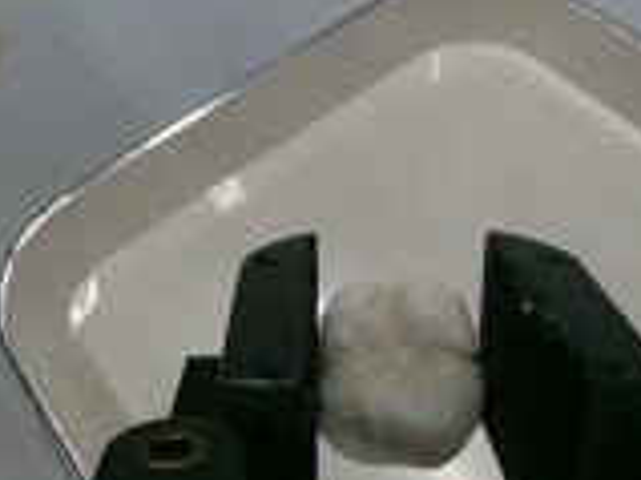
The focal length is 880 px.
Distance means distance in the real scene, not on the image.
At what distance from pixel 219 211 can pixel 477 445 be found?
0.08 meters

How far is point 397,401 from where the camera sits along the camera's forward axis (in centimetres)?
8.5

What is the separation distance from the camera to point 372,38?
0.22 metres

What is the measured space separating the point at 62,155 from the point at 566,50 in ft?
0.43

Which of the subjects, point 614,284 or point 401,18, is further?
point 401,18

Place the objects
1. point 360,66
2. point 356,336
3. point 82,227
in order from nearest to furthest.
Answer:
point 356,336, point 82,227, point 360,66

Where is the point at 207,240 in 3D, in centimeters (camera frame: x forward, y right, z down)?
(20.4, -2.6, 0.0)

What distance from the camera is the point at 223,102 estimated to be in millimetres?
207

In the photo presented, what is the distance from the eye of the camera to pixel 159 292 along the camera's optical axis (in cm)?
19.7

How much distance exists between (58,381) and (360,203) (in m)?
0.08

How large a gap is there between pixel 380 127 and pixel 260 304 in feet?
0.44

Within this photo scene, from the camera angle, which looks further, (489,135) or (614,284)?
(489,135)

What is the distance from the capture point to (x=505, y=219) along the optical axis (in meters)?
0.19

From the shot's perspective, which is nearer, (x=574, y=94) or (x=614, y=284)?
(x=614, y=284)

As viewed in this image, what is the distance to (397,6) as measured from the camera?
0.723 ft

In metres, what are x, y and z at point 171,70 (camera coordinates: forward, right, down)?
(0.246, -0.042, -0.047)

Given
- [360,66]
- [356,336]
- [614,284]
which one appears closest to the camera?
[356,336]

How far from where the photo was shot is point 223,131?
0.21m

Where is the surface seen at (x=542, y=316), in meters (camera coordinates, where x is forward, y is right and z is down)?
(0.082, 0.021, 0.007)

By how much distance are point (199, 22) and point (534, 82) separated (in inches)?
3.91

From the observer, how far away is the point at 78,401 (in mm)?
181

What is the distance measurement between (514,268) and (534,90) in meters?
0.13

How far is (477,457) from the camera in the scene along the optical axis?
161 mm
